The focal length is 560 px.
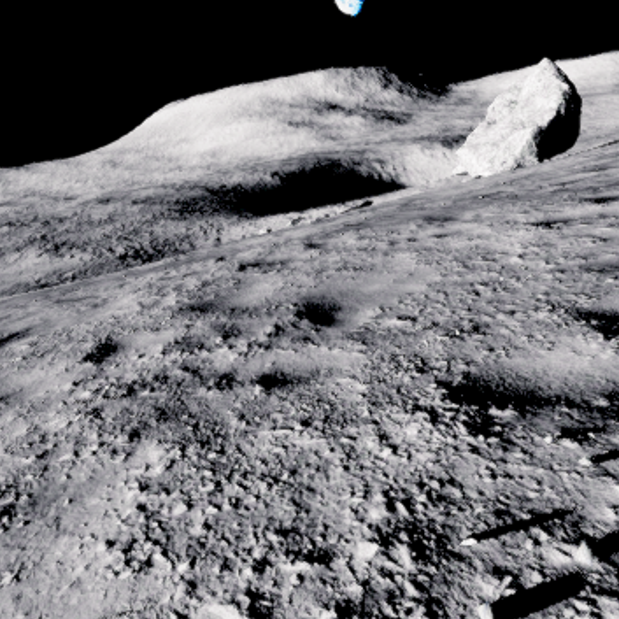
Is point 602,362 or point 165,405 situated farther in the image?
point 165,405

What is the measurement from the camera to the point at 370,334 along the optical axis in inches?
156

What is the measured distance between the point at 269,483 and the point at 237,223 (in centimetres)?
7728

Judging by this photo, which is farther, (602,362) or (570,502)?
(602,362)

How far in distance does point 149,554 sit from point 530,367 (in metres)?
1.91

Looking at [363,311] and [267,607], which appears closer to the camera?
[267,607]

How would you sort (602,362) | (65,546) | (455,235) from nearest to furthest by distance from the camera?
(65,546) < (602,362) < (455,235)

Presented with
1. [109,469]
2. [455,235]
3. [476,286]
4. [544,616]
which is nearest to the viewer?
[544,616]

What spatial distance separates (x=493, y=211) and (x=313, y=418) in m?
5.70

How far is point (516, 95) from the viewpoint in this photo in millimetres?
30276

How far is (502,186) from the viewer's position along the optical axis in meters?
12.7

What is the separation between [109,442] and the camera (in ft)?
10.7

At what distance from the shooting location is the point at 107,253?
70854 millimetres

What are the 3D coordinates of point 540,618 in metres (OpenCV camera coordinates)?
(0.60, 0.77, 1.53)

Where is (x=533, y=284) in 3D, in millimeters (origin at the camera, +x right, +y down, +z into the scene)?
(1715, -202, 4178)

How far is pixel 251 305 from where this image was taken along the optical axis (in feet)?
18.4

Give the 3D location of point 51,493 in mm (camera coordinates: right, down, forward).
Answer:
(-1177, 818, 2852)

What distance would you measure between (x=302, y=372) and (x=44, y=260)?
77.3m

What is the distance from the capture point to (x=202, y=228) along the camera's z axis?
7829 cm

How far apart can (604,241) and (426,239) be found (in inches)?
94.8

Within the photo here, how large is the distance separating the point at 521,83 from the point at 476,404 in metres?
32.9

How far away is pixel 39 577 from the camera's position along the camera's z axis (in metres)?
2.25

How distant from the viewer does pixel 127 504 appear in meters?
2.59
